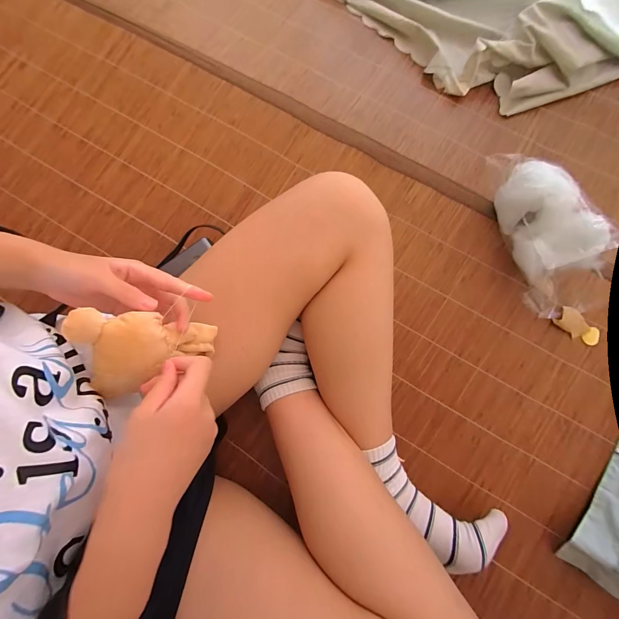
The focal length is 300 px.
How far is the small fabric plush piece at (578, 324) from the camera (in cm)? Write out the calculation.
Endpoints: (559, 311), (598, 342)
True span: about 7.3 cm
Span in the image = sqrt((598 - 559)^2 + (342 - 311)^2) = 50 px
Distance = focal length * true span / span in the image = 300 * 7.3 / 50 = 43.8 cm
